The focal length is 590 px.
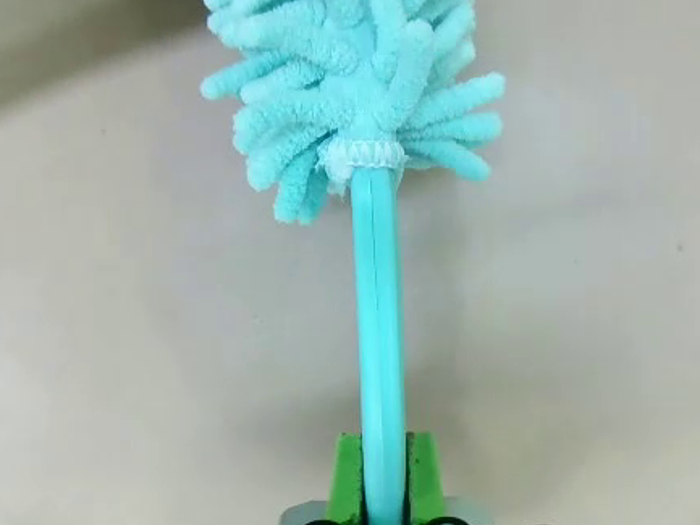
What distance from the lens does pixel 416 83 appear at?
0.121 metres

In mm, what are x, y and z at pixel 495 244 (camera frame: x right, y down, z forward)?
(59, -8, 233)

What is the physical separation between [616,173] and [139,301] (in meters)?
0.216

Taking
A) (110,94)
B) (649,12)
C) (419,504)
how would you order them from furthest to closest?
(110,94) → (649,12) → (419,504)

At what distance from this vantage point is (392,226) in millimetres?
123

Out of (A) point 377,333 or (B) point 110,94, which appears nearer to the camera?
(A) point 377,333

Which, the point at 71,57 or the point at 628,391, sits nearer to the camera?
the point at 628,391

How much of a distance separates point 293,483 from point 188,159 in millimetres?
152

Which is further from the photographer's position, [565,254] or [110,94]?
[110,94]

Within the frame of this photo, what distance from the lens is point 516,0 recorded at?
0.742 feet

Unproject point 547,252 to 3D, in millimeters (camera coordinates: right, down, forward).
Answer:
(81, -5, 231)

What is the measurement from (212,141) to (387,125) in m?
0.143

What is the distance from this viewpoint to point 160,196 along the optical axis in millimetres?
250

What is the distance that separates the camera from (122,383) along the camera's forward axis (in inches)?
10.09

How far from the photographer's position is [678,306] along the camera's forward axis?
22.4 centimetres

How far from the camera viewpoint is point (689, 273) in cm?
22.3

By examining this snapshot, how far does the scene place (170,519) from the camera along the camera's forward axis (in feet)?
0.842

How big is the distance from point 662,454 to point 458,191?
151mm

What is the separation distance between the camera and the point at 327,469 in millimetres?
246

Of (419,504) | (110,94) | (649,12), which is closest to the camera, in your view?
(419,504)

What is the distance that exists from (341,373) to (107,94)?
0.169 m

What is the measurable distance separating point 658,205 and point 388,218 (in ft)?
0.523

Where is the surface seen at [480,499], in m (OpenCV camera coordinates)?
(0.058, 0.105, 0.238)
